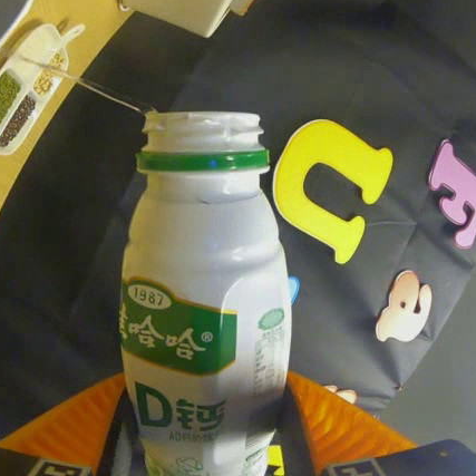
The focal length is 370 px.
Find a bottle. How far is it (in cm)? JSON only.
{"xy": [205, 299], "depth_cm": 9.1}
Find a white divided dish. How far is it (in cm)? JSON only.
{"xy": [41, 42], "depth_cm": 38.9}
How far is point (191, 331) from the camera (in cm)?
9.3
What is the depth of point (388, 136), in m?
0.96
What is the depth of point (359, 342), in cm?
102.2
